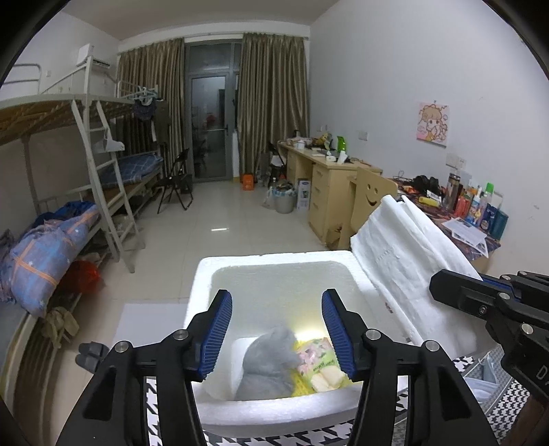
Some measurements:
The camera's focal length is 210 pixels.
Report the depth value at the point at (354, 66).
About 1.63 m.
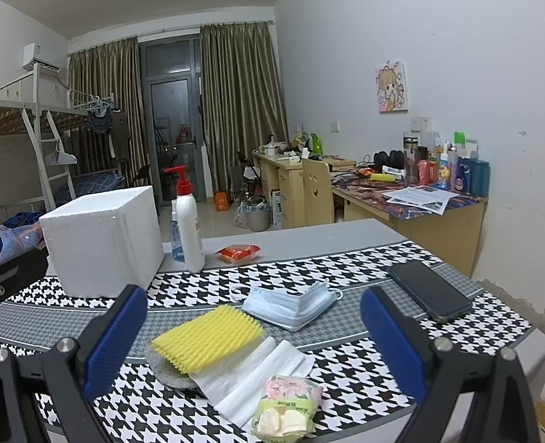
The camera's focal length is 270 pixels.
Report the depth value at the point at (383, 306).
About 0.09 m.
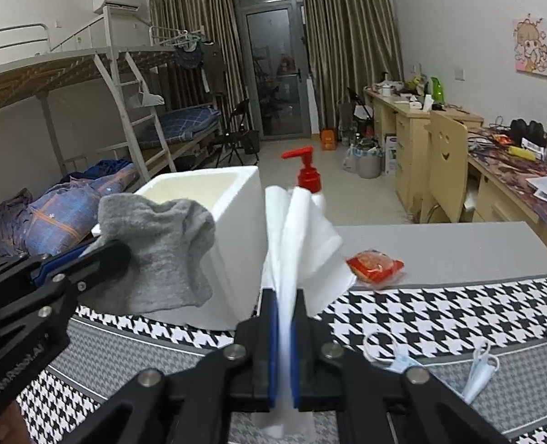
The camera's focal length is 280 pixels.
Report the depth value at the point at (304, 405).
About 0.07 m.
